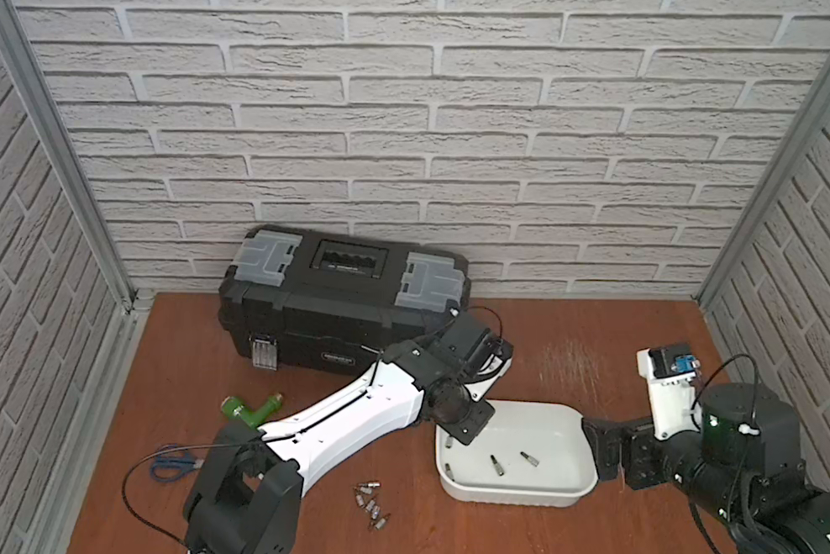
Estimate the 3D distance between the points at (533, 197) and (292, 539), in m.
0.785
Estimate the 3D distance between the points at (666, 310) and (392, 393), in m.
0.823
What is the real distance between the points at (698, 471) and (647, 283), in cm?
77.3
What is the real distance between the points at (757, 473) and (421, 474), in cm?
55.8
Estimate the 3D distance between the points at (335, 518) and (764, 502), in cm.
60.3
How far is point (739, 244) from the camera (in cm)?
112.1
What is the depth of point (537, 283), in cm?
124.8
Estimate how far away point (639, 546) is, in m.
0.912
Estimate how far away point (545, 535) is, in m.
0.916
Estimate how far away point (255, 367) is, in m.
1.079
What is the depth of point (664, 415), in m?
0.603
